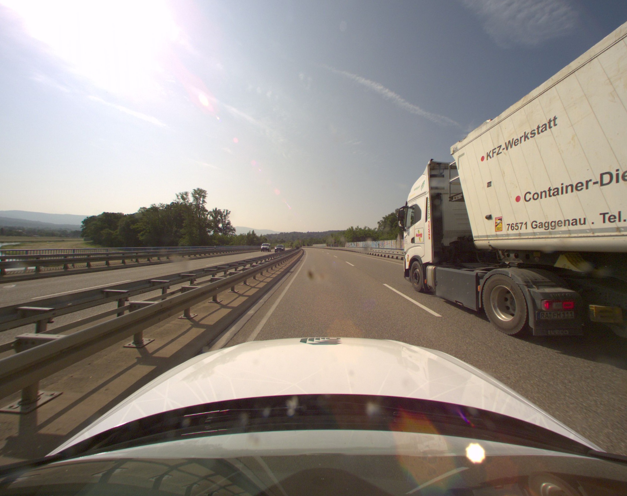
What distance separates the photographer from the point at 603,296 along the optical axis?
2898 mm

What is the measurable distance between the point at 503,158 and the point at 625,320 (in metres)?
2.73

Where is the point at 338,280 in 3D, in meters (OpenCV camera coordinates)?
(1.06, 1.36, 10.57)

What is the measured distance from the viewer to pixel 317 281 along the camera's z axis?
1044cm

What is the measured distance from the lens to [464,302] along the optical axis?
213 inches

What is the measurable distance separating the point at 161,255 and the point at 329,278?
17.2m

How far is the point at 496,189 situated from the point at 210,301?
21.4 ft

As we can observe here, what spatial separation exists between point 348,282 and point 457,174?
17.8 feet

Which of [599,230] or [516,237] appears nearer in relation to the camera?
[599,230]

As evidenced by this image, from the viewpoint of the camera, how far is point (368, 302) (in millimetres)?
6530

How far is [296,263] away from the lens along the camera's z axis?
2010 cm

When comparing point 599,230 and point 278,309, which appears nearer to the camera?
point 599,230

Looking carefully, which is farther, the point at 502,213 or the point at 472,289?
the point at 472,289

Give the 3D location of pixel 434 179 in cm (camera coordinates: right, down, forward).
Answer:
(337, -187, 679)

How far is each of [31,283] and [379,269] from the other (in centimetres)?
1623

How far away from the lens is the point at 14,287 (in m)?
9.63

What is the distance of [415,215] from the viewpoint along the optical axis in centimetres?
808

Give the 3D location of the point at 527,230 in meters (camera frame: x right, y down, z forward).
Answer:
(3.23, -0.25, 3.69)

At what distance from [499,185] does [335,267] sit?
12.9 meters

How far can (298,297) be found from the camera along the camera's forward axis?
7.42 meters

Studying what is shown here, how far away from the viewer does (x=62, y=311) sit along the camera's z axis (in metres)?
3.62

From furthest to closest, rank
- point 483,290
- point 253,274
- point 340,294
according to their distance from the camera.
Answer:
1. point 253,274
2. point 340,294
3. point 483,290

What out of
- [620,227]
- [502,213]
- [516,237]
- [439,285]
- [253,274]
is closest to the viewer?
[620,227]
